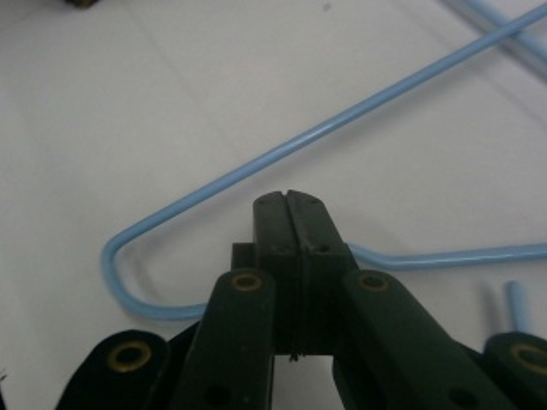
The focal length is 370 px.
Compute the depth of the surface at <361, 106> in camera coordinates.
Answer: About 139 millimetres.
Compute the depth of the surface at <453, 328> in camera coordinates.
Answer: About 113 millimetres.
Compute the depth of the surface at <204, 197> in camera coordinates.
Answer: About 132 millimetres.
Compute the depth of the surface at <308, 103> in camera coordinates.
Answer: About 142 millimetres.
